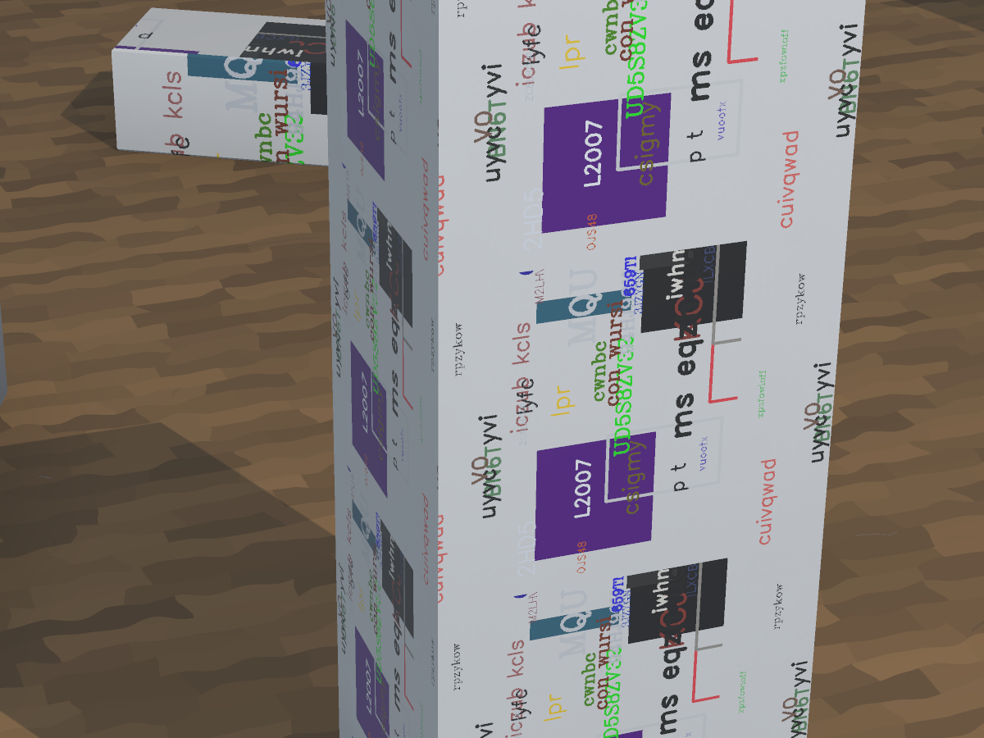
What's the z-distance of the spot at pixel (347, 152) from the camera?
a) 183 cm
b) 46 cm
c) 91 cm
b) 46 cm
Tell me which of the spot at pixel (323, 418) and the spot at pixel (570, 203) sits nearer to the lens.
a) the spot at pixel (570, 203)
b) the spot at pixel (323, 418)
a) the spot at pixel (570, 203)
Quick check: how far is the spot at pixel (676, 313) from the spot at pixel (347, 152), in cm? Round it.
7 cm
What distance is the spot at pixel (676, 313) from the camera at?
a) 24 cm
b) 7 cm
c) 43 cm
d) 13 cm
c) 43 cm
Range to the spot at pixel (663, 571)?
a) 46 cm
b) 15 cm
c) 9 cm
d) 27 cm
a) 46 cm
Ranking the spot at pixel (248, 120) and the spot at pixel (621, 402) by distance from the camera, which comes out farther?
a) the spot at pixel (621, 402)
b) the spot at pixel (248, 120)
b) the spot at pixel (248, 120)
